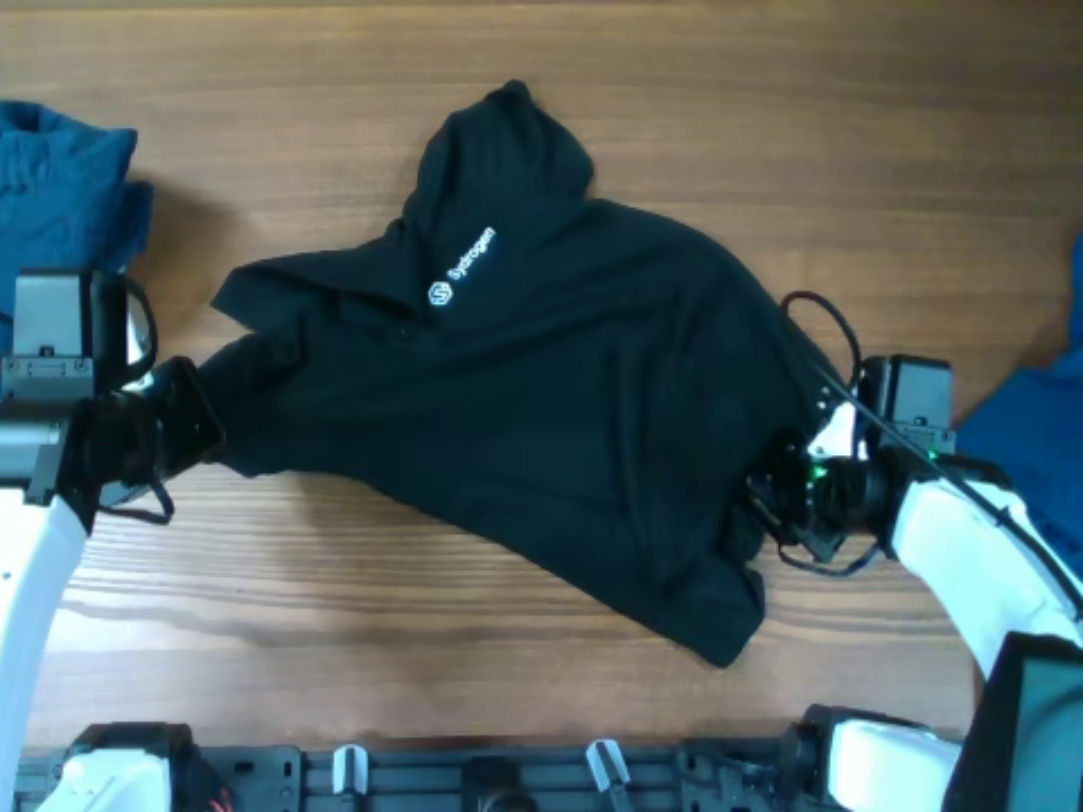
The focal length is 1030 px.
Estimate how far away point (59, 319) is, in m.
0.560
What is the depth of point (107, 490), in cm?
68.9
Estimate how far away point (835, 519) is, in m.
0.767
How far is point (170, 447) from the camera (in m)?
0.667
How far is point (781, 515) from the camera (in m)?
0.804
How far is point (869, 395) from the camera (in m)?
0.737
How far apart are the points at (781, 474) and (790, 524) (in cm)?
4.0
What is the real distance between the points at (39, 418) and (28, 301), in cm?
8.6
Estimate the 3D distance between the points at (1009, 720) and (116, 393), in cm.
50.7
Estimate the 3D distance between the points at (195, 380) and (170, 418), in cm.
3.0
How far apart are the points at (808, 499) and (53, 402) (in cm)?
54.1
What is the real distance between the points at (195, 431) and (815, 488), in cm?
45.3
